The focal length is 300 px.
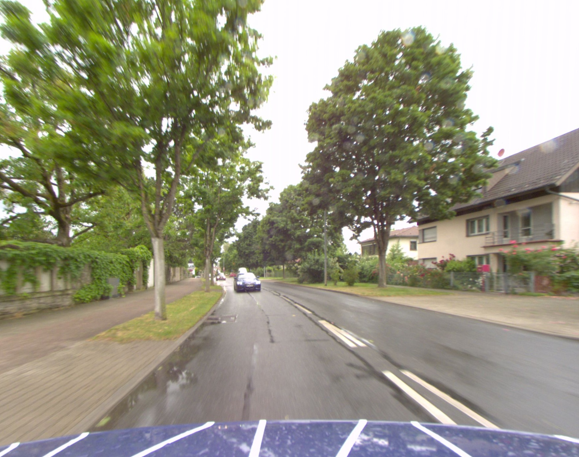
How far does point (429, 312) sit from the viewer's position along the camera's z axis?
396 inches

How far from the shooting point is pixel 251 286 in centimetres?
2126

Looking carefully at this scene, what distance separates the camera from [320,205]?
1759 cm

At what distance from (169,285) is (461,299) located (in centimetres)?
2203

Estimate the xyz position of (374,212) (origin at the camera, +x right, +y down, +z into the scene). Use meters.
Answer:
(5.06, -0.85, 18.93)

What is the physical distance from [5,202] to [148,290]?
9575mm

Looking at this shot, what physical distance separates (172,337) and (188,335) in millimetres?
500

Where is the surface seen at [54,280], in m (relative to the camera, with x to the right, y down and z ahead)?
(-8.34, 1.79, 9.60)

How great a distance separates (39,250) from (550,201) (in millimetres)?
25459

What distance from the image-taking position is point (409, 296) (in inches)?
592

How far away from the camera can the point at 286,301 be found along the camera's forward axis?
14.9m

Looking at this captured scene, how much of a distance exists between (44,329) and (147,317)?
9.20 ft

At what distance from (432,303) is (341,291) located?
6849 mm

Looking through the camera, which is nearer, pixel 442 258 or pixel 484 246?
pixel 484 246

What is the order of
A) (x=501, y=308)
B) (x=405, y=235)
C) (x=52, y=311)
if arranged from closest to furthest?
(x=52, y=311) < (x=501, y=308) < (x=405, y=235)

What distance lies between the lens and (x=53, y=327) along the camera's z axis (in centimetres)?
723

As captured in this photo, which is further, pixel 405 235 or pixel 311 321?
pixel 405 235

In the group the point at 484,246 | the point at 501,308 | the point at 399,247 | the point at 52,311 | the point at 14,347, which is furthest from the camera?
the point at 399,247

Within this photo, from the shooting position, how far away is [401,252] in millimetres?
38390

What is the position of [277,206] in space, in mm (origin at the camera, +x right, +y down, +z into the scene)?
(-1605, -2389, 34253)

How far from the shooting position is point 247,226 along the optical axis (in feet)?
229

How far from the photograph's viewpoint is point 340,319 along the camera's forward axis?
361 inches
